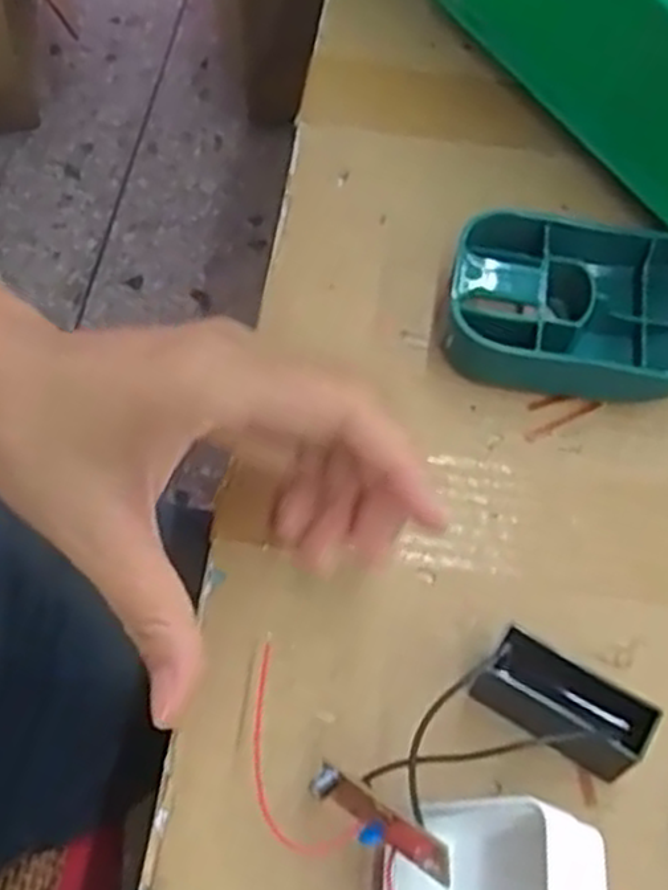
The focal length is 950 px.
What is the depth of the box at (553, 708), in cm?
28.0
